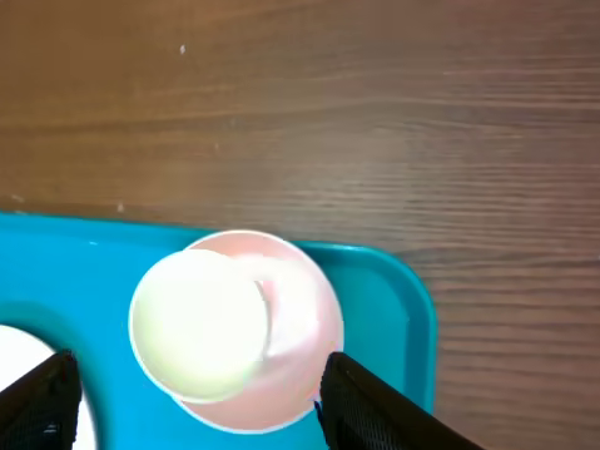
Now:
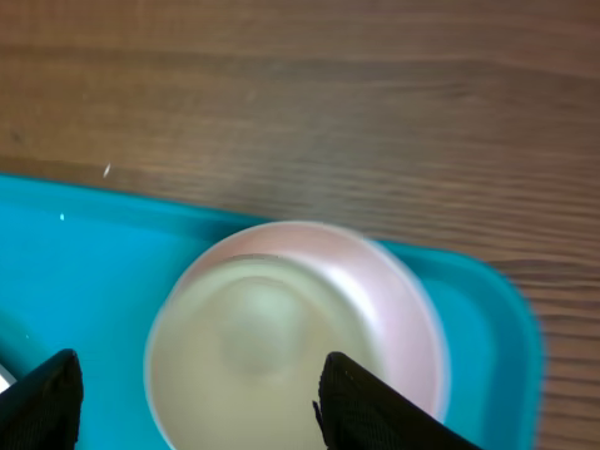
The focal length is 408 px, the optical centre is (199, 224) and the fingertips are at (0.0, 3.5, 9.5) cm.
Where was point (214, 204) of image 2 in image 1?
[196, 225]
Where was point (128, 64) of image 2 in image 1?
[130, 131]
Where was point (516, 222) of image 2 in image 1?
[419, 220]
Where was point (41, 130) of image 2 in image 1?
[74, 183]
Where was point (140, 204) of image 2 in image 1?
[142, 229]
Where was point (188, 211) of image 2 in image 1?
[176, 231]
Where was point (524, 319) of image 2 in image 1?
[423, 294]
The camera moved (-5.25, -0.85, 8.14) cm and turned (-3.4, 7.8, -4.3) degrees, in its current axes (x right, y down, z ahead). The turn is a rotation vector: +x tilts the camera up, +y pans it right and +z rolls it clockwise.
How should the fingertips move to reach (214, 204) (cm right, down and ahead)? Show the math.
Same point in image 1: (196, 225)
Lens distortion: small
With the camera's turn undone = (196, 225) rotated by (3.4, -7.8, 4.3) degrees = (141, 198)
Shift in x = 141 − 214 = -73 px
Pixels from centre = 141 − 199 = -58 px
Depth = (focal length × move right − pixels from centre × move ahead) / shift = (408 × (-5.25) − (-58) × 8.14) / (-73) = (-2142 − (-472.12)) / (-73) = -1669.88 / (-73) = 22.9 cm
Right of the camera = (x − centre x) × depth / focal length = (214 − 199) × 22.9 / 408 = 0.8 cm
Down from the camera = (y − centre y) × depth / focal length = (204 − 224) × 22.9 / 408 = -1.1 cm
Offset = (right, down, depth) − fingertips = (0.8, -1.1, 22.9) − (0.0, 3.5, 9.5) = (0.8, -4.6, 13.4) cm
If I closed now, would that point be between the fingertips? no
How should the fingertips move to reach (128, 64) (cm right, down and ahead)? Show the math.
Same point in image 1: (130, 131)
Lens distortion: small
With the camera's turn undone = (130, 131) rotated by (3.4, -7.8, 4.3) degrees = (78, 94)
Shift in x = 78 − 128 = -50 px
Pixels from centre = 78 − 199 = -121 px
Depth = (focal length × move right − pixels from centre × move ahead) / shift = (408 × (-5.25) − (-121) × 8.14) / (-50) = (-2142 − (-984.94)) / (-50) = -1157.06 / (-50) = 23.1 cm
Right of the camera = (x − centre x) × depth / focal length = (128 − 199) × 23.1 / 408 = -4.0 cm
Down from the camera = (y − centre y) × depth / focal length = (64 − 224) × 23.1 / 408 = -9.1 cm
Offset = (right, down, depth) − fingertips = (-4.0, -9.1, 23.1) − (0.0, 3.5, 9.5) = (-4.0, -12.6, 13.6) cm
If I closed now, would that point be between the fingertips? no
